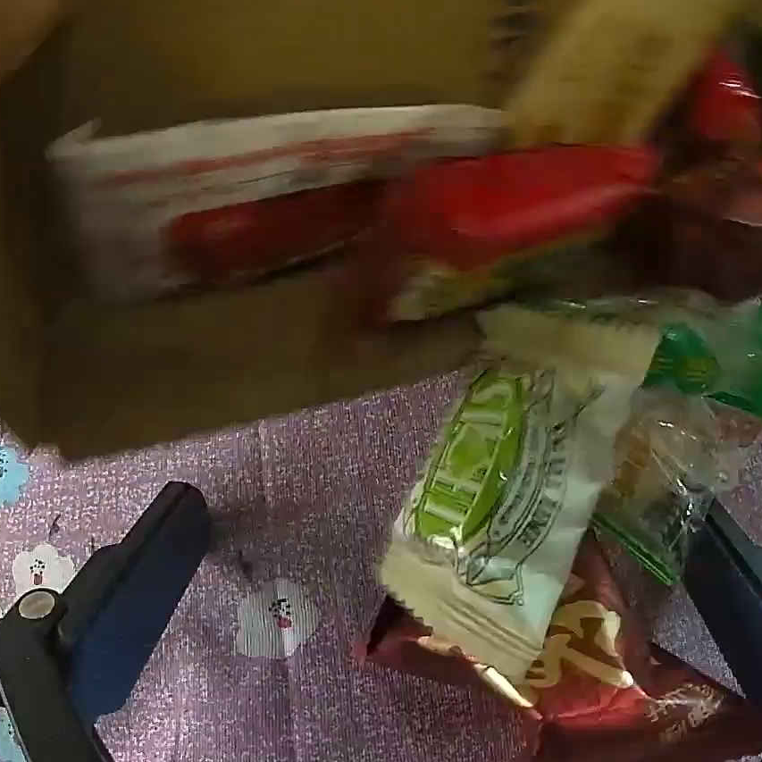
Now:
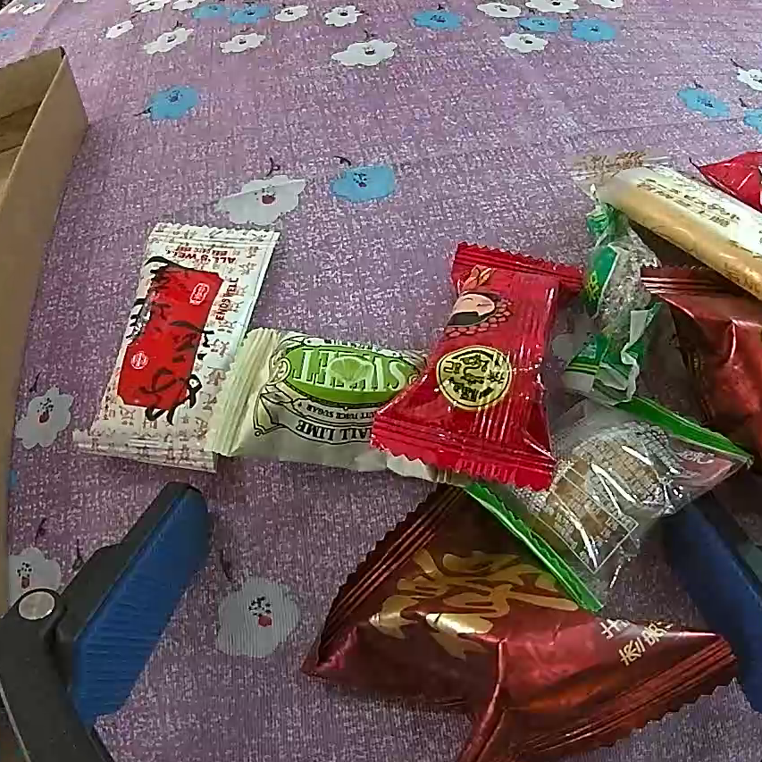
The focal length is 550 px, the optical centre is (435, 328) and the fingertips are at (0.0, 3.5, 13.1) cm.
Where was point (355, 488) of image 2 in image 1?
[379, 490]
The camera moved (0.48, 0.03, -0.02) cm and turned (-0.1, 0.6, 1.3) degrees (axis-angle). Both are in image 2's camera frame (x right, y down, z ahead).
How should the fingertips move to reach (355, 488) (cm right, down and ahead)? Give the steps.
In image 1: (379, 490)
Lens distortion: small
Corrected for the turn = (379, 490) rotated by (0.1, -0.6, -1.3) degrees = (377, 490)
Shift in x = 377 - 355 = 22 px
Pixels from centre = 377 - 435 = -58 px
Depth = (focal length × move right - pixels from centre × move ahead) / shift = (550 × 0.48 - (-58) × (-0.02)) / 22 = (264 - 1.16) / 22 = 262.84 / 22 = 11.9 cm
Right of the camera = (x - centre x) × depth / focal length = (355 - 435) × 11.9 / 550 = -1.7 cm
Down from the camera = (y - centre y) × depth / focal length = (488 - 328) × 11.9 / 550 = 3.5 cm
Offset = (right, down, depth) - fingertips = (-1.7, 3.5, 11.9) - (0.0, 3.5, 13.1) = (-1.7, 0.0, -1.2) cm
Would the fingertips close on that exact spot? yes
